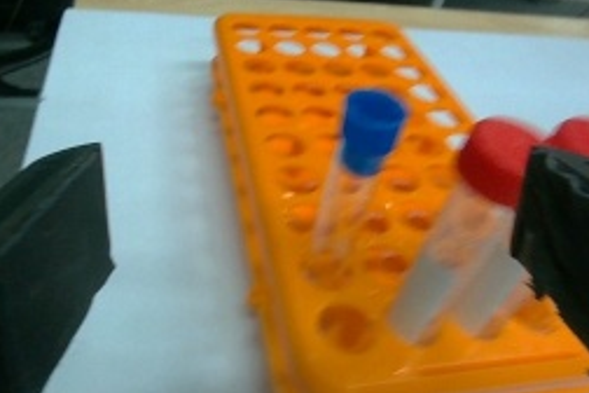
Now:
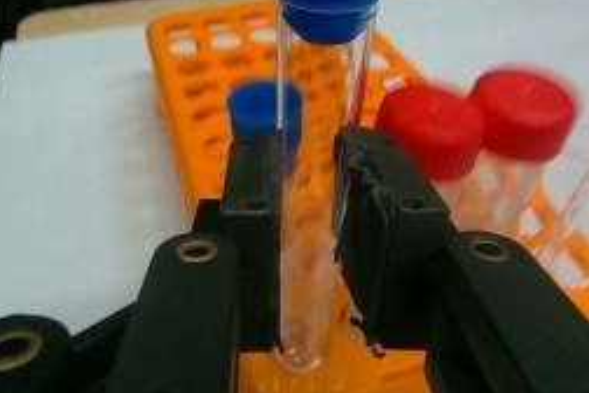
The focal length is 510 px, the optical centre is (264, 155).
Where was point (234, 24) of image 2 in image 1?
[299, 34]
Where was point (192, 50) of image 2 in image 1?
[257, 50]
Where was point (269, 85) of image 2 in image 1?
[377, 95]
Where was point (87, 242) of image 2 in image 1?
[134, 209]
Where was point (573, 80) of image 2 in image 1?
out of view
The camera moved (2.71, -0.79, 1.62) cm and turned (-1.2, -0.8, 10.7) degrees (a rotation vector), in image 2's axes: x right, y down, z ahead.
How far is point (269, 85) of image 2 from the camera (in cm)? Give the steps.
Match in image 1: (377, 95)
Lens distortion: small
Without the rotation = (377, 95) rotated by (1.2, 0.8, -10.7) degrees = (371, 63)
Parallax in x = 371 − 269 = 102 px
Pixels from centre = 371 − 264 = 107 px
Depth = (focal length × move right − pixels from centre × move ahead) ÷ parallax = (510 × 2.71 − 107 × 1.62) ÷ 102 = (1382.1 − 173.34) ÷ 102 = 1208.76 ÷ 102 = 11.9 cm
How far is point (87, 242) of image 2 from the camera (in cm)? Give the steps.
Match in image 1: (134, 209)
Lens distortion: small
Without the rotation = (134, 209) rotated by (1.2, 0.8, -10.7) degrees = (153, 221)
Parallax in x = 153 − 87 = 66 px
Pixels from centre = 153 − 264 = -111 px
Depth = (focal length × move right − pixels from centre × move ahead) ÷ parallax = (510 × 2.71 − (-111) × 1.62) ÷ 66 = (1382.1 − (-179.82)) ÷ 66 = 1561.92 ÷ 66 = 23.7 cm
